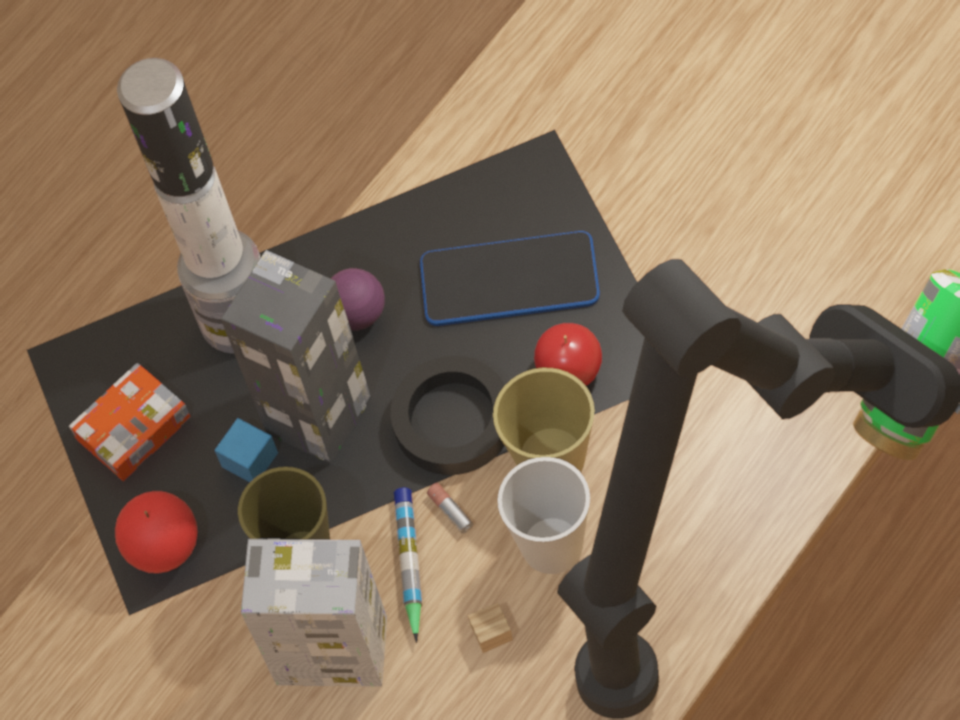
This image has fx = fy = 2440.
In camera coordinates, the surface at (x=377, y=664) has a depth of 2.05 m.
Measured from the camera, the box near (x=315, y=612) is 1.93 m away.
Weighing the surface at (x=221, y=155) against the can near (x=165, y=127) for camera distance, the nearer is the can near (x=165, y=127).
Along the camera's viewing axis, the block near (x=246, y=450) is 2.15 m out.
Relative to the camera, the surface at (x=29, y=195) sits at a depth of 3.33 m.
